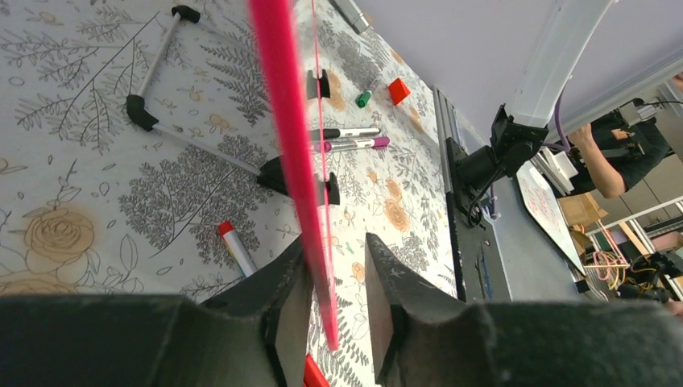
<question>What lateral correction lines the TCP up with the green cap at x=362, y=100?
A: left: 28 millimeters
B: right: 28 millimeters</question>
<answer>B</answer>
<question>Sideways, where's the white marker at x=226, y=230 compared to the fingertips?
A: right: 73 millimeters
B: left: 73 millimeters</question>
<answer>B</answer>
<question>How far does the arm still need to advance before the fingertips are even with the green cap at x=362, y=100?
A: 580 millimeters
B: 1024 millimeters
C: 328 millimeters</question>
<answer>C</answer>
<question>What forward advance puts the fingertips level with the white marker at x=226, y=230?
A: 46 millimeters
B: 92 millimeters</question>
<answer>A</answer>
